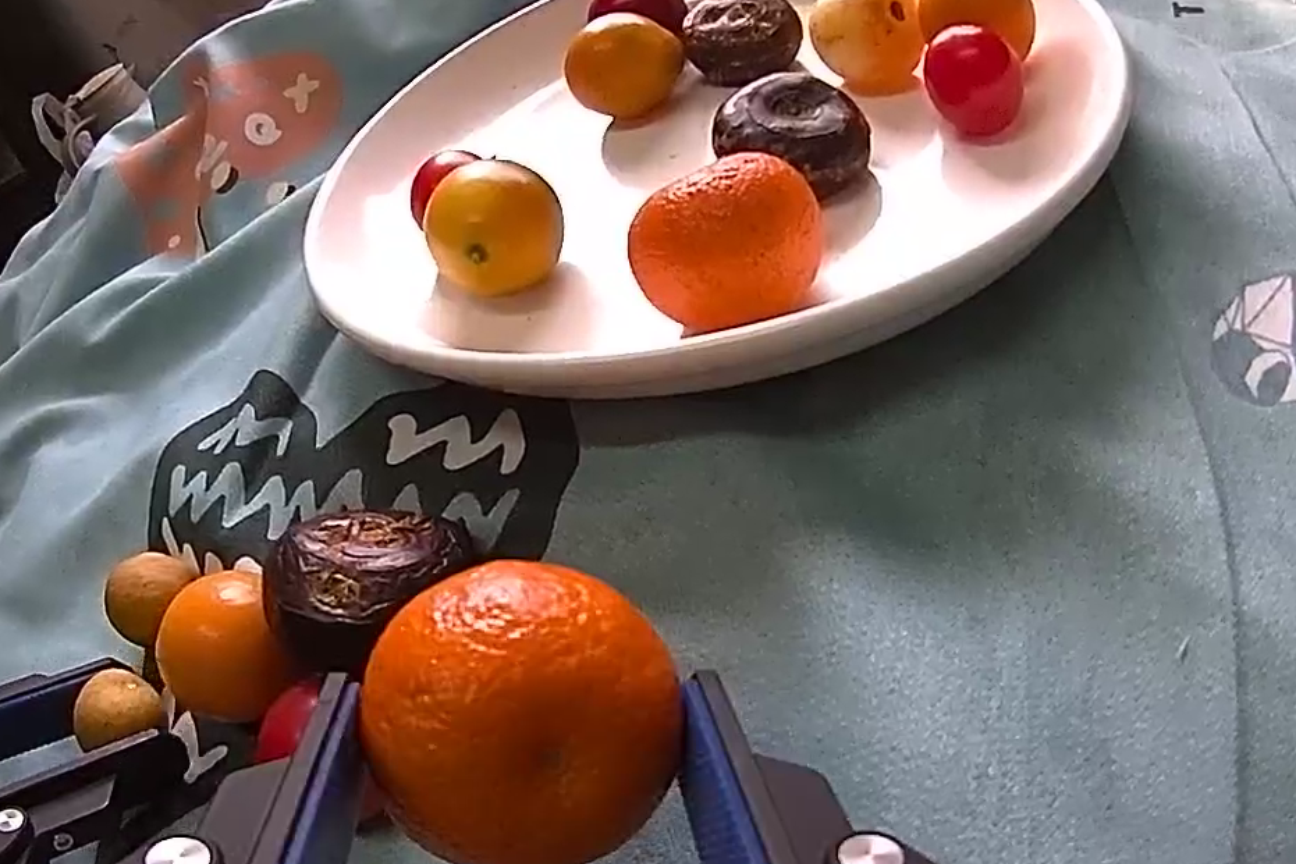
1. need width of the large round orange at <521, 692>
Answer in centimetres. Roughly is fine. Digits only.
4
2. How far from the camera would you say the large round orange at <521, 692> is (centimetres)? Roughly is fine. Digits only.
10
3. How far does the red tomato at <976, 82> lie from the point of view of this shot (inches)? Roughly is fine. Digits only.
7
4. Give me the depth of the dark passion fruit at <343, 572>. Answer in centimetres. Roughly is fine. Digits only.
16
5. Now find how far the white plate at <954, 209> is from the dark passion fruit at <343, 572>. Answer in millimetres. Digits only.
170
